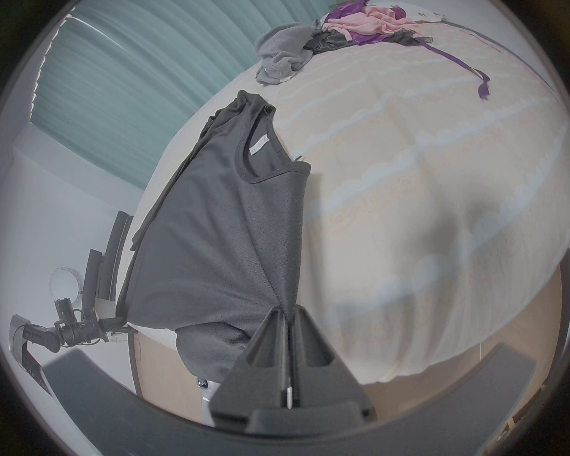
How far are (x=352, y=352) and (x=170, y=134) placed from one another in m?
2.159

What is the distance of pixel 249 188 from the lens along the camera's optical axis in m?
0.150

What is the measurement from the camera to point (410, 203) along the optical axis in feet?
0.278

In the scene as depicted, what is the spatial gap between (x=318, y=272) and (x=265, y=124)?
0.220 metres

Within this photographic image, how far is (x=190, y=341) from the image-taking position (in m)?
0.127

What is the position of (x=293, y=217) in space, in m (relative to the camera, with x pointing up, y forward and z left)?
(0.008, 0.111, -0.006)

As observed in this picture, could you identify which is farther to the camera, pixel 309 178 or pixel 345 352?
pixel 309 178

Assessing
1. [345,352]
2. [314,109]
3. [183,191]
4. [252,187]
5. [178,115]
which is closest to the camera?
[345,352]

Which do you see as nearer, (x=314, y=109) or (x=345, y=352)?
(x=345, y=352)

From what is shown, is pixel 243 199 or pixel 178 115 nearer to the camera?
pixel 243 199

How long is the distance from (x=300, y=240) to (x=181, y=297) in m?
0.162

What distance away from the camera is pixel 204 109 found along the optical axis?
732 millimetres

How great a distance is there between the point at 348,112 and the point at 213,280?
230 mm

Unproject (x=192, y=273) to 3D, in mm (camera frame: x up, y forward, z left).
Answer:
(-53, 157, 107)

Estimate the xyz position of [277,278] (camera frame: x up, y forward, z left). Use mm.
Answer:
(-36, 105, 5)

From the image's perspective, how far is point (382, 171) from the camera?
102 millimetres

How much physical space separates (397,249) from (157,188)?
751 millimetres

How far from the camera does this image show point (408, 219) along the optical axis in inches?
3.27

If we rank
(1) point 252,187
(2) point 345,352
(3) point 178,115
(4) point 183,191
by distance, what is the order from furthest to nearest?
1. (3) point 178,115
2. (4) point 183,191
3. (1) point 252,187
4. (2) point 345,352

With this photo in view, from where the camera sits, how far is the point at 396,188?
0.305 ft

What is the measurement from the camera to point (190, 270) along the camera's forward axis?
0.527ft

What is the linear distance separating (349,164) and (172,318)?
10.32 inches

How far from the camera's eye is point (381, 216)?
0.306 ft
